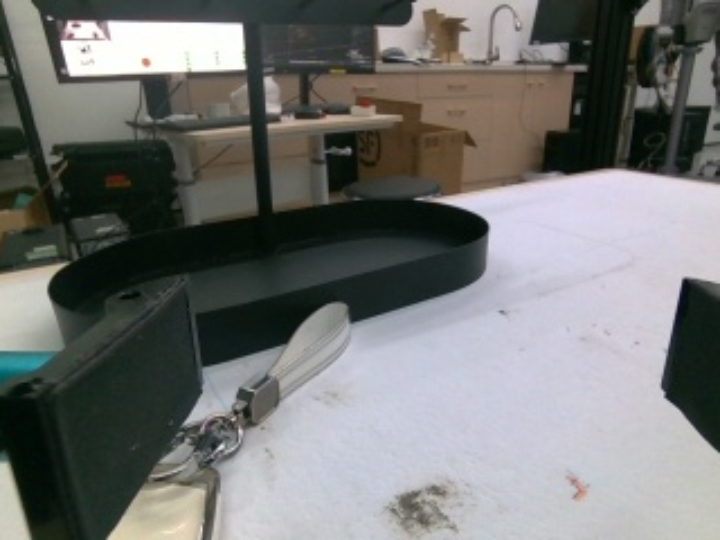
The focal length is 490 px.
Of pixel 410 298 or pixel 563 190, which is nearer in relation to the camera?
pixel 410 298

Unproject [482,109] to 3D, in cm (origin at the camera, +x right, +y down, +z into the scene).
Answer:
(75.9, -99.2, 297.5)

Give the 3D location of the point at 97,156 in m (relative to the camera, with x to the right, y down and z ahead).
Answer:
(-1.190, -0.517, 2.270)

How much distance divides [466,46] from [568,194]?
2851 millimetres

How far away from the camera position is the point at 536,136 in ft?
10.620

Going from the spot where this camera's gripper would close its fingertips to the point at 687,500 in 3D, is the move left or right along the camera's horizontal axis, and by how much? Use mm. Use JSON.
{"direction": "right", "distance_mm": 96}

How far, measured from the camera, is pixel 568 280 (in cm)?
33.8

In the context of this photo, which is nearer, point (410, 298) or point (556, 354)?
point (556, 354)

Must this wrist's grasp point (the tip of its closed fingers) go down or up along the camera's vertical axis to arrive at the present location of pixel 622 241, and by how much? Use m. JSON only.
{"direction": "up", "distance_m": 0.032}

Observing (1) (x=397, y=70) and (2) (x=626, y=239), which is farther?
(1) (x=397, y=70)

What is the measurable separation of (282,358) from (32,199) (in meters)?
2.301

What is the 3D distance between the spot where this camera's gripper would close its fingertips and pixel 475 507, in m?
0.090

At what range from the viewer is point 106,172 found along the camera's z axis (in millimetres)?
2310

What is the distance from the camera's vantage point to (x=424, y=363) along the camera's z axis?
0.806 ft

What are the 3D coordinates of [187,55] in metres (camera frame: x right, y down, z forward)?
(-0.549, -0.688, 1.583)

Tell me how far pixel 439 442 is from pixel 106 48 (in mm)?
1633

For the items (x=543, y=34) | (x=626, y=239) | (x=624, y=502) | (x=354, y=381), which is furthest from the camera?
(x=543, y=34)

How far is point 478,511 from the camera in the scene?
0.160 metres

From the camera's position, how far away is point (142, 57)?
4.942 feet

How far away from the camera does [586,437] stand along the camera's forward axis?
0.622 feet

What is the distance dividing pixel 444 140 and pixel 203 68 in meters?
1.271

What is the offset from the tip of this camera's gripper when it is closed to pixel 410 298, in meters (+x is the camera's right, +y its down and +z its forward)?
(0.017, 0.010, 0.194)

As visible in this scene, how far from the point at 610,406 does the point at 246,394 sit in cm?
15.7

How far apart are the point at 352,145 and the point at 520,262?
92.40 inches

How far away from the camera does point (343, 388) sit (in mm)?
229

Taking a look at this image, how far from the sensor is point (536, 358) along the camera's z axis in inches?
9.67

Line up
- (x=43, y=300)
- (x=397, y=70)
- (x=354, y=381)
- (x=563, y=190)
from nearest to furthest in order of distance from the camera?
(x=354, y=381) < (x=43, y=300) < (x=563, y=190) < (x=397, y=70)
